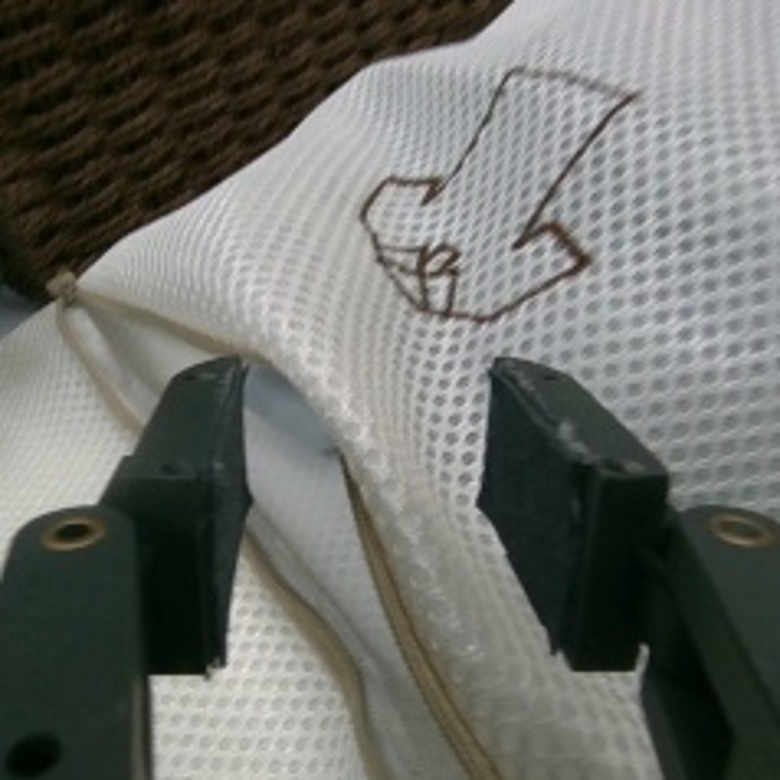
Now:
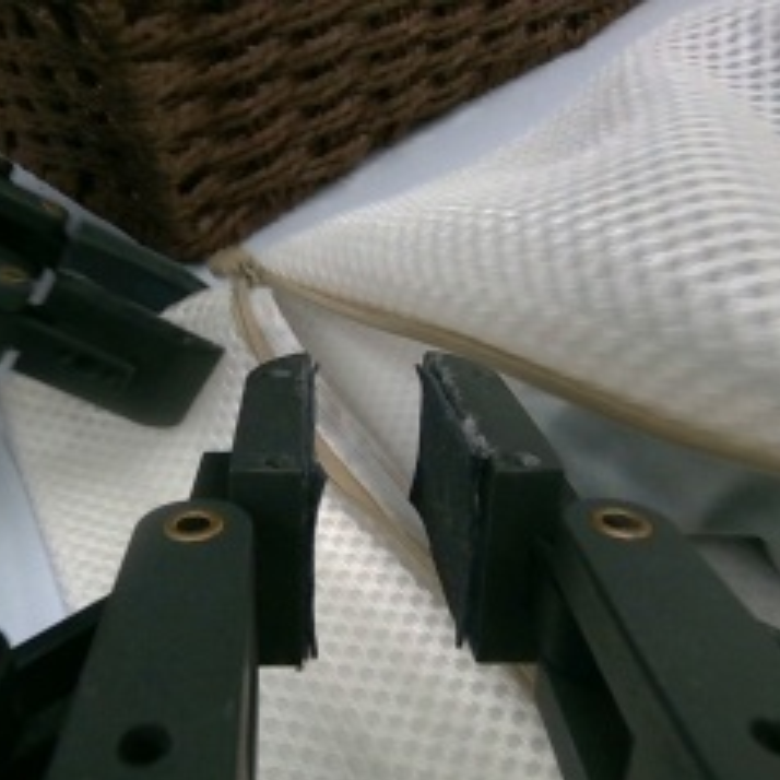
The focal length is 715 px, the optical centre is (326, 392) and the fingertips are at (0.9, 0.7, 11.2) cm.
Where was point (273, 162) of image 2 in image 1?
[98, 192]
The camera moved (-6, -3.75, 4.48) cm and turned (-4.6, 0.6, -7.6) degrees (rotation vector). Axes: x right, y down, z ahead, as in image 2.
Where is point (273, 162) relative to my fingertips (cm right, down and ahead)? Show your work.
Same point in image 1: (98, 192)
Lens distortion: small
Without the rotation = (98, 192) rotated by (4.6, -0.6, 7.6) degrees = (116, 98)
Disparity in x = 116 - 273 = -157 px
Pixels from centre = 116 - 326 = -210 px
Depth = (focal length * move right - pixels from centre * move ahead) / disparity = (715 * (-6) - (-210) * 4.48) / (-157) = (-4290 - (-940.8)) / (-157) = -3349.2 / (-157) = 21.3 cm
Right of the camera = (x - centre x) * depth / focal length = (273 - 326) * 21.3 / 715 = -1.6 cm
Down from the camera = (y - centre y) * depth / focal length = (162 - 392) * 21.3 / 715 = -6.9 cm
From the fingertips = (right, down, depth) - fingertips = (-1.6, -6.9, 21.3) - (0.9, 0.7, 11.2) = (-2.5, -7.6, 10.1) cm
If I closed now, would that point be between the fingertips? no
